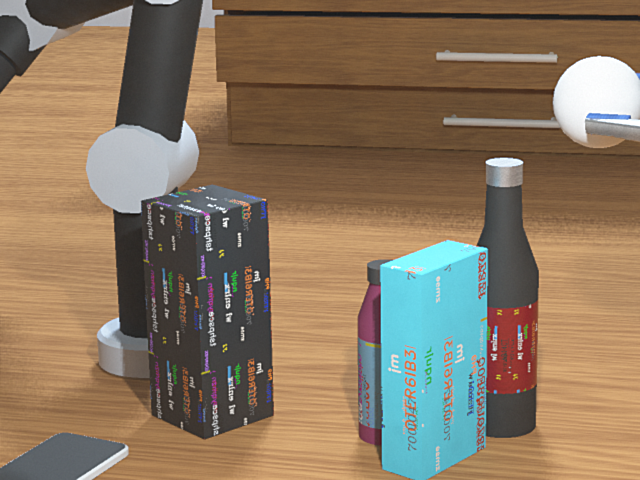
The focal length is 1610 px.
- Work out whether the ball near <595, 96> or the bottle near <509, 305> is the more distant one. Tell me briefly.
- It would be the bottle.
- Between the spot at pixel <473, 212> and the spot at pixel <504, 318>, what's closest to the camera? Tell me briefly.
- The spot at pixel <504, 318> is closer.
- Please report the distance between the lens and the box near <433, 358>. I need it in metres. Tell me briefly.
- The box near <433, 358> sits about 1.25 metres away.
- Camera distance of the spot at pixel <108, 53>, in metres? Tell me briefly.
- Roughly 3.31 metres.
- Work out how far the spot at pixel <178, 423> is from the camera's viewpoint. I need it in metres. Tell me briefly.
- It's roughly 1.39 metres from the lens.
